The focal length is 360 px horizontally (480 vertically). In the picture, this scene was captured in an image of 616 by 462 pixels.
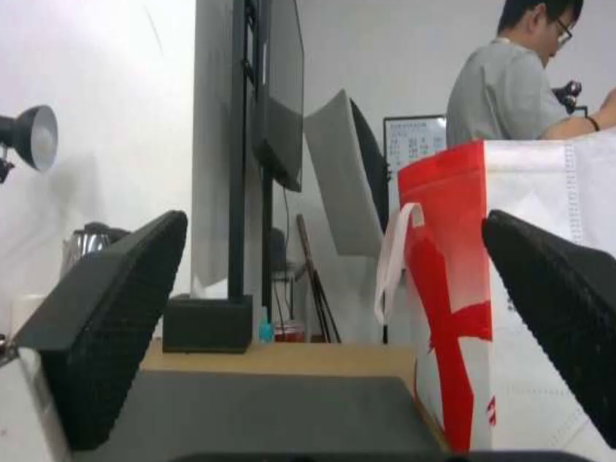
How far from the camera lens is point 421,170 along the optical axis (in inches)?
16.76

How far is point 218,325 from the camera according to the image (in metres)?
0.854

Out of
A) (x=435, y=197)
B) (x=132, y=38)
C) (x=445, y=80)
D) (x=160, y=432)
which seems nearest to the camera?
(x=435, y=197)

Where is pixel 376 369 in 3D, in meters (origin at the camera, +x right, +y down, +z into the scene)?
(0.148, 0.225, 0.769)

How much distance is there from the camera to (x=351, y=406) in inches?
23.43

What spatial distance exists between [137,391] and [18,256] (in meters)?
0.664

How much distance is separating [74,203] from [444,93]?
9.263 feet

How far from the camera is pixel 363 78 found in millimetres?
3114

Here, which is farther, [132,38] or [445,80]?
[445,80]

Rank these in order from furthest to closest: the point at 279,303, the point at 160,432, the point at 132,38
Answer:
1. the point at 279,303
2. the point at 132,38
3. the point at 160,432

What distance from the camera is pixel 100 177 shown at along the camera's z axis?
1.001 meters

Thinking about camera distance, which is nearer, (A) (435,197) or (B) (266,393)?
(A) (435,197)

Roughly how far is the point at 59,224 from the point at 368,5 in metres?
2.892

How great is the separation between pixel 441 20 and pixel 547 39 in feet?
6.923

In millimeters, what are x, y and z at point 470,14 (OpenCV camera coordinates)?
(1393, -1393, 3005)

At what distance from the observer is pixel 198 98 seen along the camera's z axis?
3.348 feet

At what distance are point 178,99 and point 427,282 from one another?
2.721 ft

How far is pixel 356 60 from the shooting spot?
10.268 ft

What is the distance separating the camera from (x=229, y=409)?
22.62 inches

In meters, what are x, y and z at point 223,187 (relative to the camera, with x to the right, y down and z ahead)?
(-0.287, -0.111, 1.210)

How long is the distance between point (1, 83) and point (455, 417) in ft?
4.409

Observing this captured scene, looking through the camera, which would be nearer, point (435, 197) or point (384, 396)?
point (435, 197)

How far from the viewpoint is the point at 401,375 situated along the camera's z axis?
733 mm
